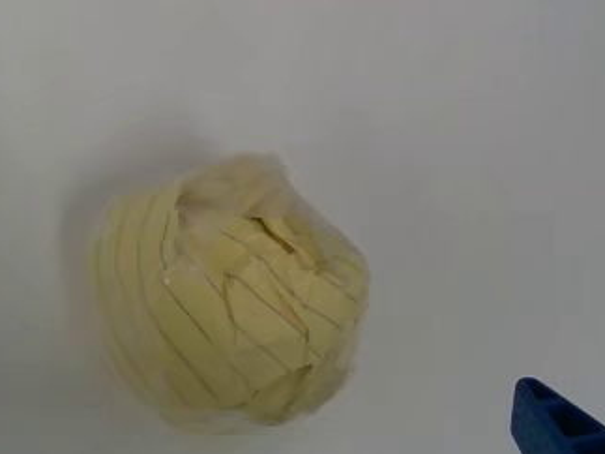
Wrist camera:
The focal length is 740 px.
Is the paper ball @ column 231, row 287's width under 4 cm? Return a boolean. False
